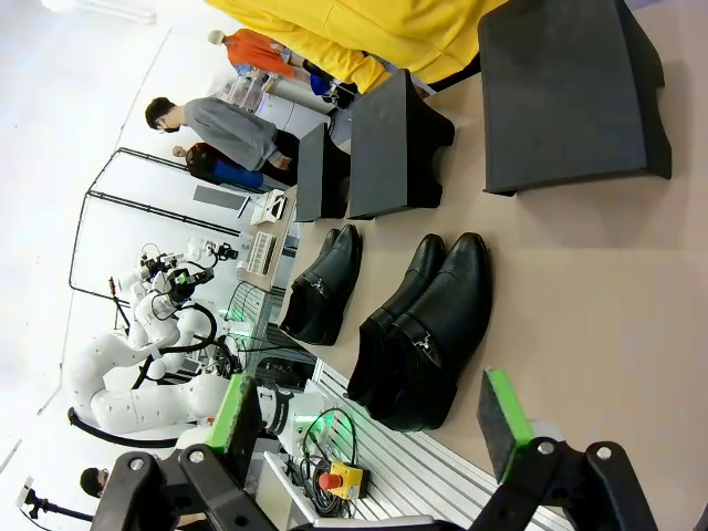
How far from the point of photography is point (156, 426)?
2.927ft

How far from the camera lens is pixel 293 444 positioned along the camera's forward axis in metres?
1.04

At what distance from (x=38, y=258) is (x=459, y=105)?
5194 mm

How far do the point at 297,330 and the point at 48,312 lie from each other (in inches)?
186.21

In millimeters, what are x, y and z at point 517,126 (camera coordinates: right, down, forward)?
(187, -170, 416)

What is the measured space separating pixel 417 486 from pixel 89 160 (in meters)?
5.39

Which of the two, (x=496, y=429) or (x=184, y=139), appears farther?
(x=184, y=139)

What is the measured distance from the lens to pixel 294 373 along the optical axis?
98.05 inches

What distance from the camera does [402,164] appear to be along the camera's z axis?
63.3 cm

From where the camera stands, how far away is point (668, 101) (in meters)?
0.30

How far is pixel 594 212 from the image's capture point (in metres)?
0.38

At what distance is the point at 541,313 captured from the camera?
416 mm

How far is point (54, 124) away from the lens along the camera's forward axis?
157.15 inches

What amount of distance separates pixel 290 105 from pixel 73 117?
3.04m

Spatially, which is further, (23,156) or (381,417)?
(23,156)

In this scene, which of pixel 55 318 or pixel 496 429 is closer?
pixel 496 429

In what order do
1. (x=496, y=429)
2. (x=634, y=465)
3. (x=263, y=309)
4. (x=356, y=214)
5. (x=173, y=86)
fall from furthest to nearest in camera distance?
1. (x=173, y=86)
2. (x=263, y=309)
3. (x=356, y=214)
4. (x=634, y=465)
5. (x=496, y=429)

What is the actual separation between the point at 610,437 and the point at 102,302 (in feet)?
16.88

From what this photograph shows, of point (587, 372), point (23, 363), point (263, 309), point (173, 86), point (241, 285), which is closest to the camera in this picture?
point (587, 372)

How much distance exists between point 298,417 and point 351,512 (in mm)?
305

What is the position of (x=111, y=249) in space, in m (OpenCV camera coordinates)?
(-2.596, -0.262, 3.706)

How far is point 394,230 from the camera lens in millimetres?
763

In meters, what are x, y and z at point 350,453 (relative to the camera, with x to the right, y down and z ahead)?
(-0.013, 0.445, 0.930)
